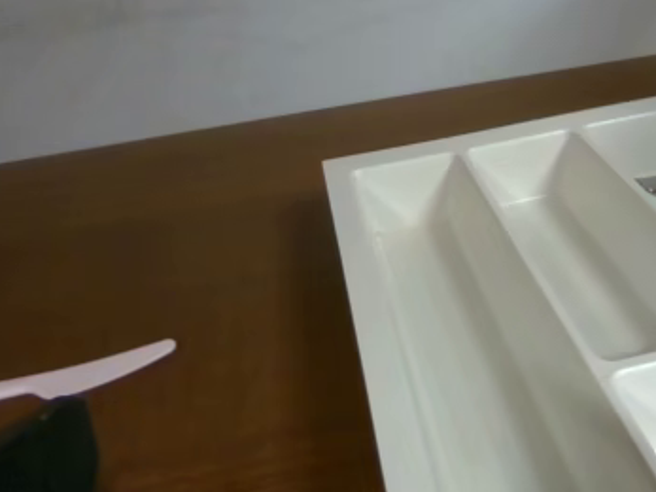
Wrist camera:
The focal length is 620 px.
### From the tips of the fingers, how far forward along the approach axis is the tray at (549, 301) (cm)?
16.4 centimeters

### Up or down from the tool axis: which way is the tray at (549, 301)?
down

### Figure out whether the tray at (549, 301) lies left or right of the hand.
right

